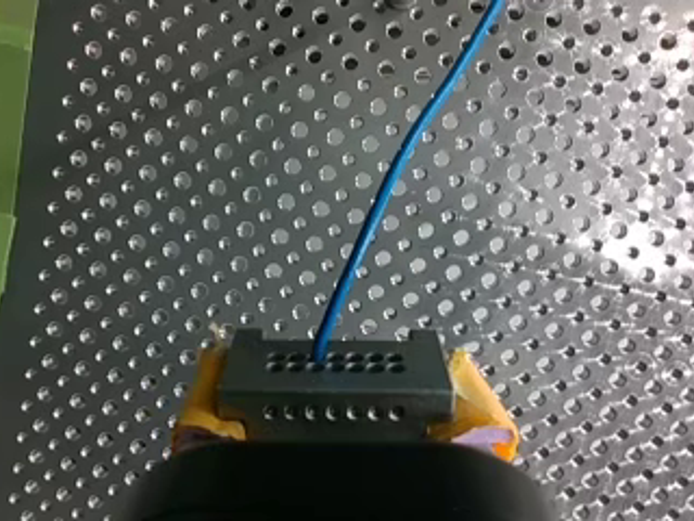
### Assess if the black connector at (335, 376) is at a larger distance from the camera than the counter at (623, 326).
no

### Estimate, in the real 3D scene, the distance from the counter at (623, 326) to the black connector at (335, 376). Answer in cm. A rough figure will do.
29 cm

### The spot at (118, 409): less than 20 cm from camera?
no

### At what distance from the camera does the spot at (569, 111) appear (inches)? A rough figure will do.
14 in

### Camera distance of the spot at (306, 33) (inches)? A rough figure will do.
14 in

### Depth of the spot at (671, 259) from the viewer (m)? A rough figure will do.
0.36 m

